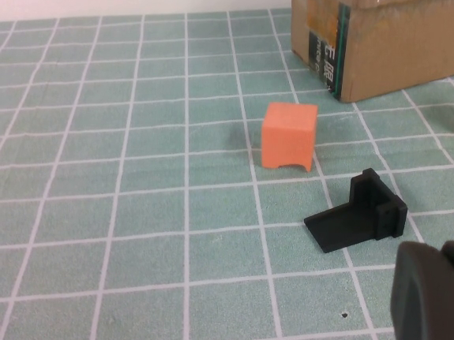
the orange block width (real) - 4cm
depth to the orange block - 33cm
